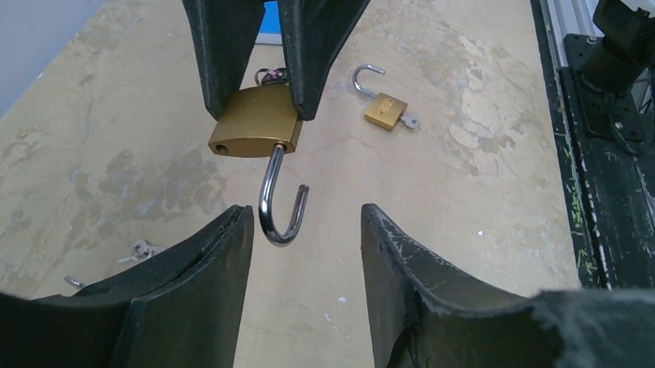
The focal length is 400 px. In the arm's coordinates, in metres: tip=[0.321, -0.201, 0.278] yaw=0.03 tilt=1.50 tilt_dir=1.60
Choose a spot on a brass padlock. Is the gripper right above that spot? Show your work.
Brass padlock: at (385, 110)
Where the gripper would land: (323, 360)
Offset right in the image ≈ 0.079 m
Offset up in the image ≈ 0.284 m
Image right, in the arm's axes = (cos(yaw), sin(yaw)) = (cos(0.03), sin(0.03)) = (1.000, 0.030)
Image up, in the arm's axes = (-sin(yaw), cos(yaw)) = (-0.030, 1.000)
Move = offset right × image right + offset up × image up = 0.079 × (1.000, 0.030) + 0.284 × (-0.030, 1.000) = (0.070, 0.286) m
New position = tip + move = (0.321, -0.201) + (0.070, 0.286) = (0.391, 0.085) m
Length of the move = √(0.070² + 0.286²) = 0.294 m
Lined up (within 0.02 m)? 0.294 ≥ 0.02, so no
